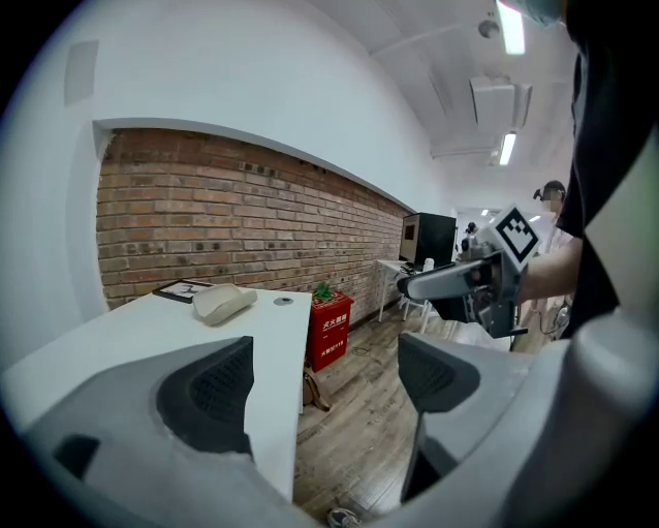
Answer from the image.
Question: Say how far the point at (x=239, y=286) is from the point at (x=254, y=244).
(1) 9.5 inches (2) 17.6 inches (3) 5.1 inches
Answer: (1)

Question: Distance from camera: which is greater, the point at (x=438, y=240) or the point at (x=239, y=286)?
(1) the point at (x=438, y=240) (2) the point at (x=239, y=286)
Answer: (1)

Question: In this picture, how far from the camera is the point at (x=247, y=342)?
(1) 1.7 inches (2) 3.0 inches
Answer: (2)

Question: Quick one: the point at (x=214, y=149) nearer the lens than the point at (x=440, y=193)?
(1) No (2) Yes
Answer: (2)

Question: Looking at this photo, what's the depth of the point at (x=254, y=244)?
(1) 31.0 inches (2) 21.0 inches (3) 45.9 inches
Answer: (1)

